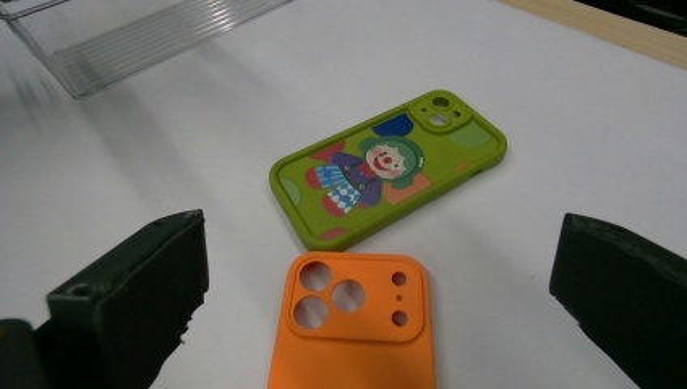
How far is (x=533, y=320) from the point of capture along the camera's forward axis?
17.6cm

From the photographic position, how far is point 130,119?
0.288m

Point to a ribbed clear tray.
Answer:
(136,31)

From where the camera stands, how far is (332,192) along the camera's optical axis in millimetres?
217

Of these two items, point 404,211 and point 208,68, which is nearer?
point 404,211

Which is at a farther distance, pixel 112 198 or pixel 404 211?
pixel 112 198

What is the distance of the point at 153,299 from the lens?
0.066 m

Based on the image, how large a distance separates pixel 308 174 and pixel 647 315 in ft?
0.600

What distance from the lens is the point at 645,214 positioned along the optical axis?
20.4 centimetres

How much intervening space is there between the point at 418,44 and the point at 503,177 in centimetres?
16.0

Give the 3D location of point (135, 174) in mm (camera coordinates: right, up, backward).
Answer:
(-150, 15, -253)

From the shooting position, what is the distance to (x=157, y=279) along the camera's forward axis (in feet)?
0.221

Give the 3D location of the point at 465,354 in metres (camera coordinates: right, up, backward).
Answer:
(0.059, -0.077, -0.169)

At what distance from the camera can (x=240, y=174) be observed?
0.805 ft

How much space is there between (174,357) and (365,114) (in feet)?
0.659

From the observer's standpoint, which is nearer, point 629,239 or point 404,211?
point 629,239

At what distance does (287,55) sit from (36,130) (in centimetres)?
21.9

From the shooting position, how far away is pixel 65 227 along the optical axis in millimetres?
230
